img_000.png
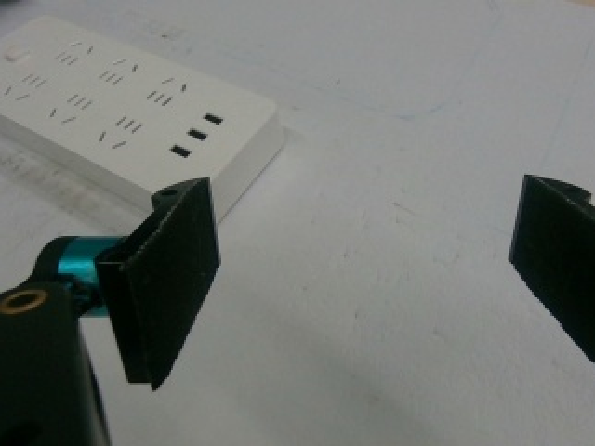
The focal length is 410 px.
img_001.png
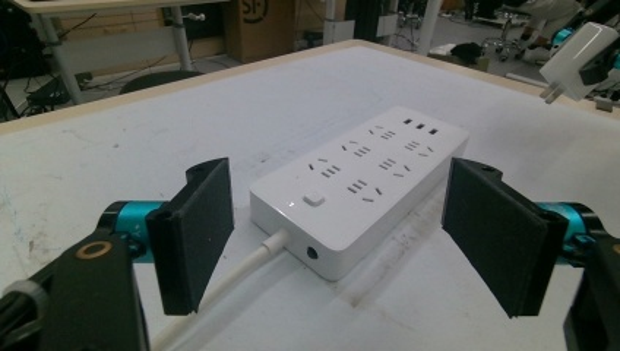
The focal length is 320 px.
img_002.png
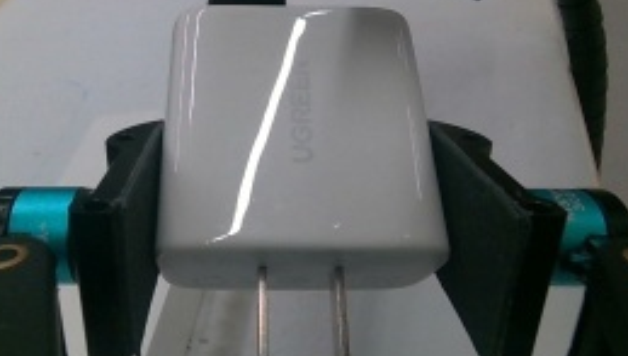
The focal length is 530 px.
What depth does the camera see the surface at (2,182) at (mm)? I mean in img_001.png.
264 millimeters

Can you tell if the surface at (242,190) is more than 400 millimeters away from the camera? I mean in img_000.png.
nope

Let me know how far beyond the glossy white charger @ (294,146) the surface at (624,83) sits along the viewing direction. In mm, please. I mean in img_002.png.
1101 millimeters

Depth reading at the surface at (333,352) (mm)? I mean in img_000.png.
187 millimeters

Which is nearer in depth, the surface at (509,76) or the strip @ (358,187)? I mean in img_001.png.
the strip @ (358,187)

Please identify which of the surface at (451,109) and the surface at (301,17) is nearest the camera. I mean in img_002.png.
the surface at (301,17)

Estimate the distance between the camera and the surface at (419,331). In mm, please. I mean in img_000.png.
187 millimeters

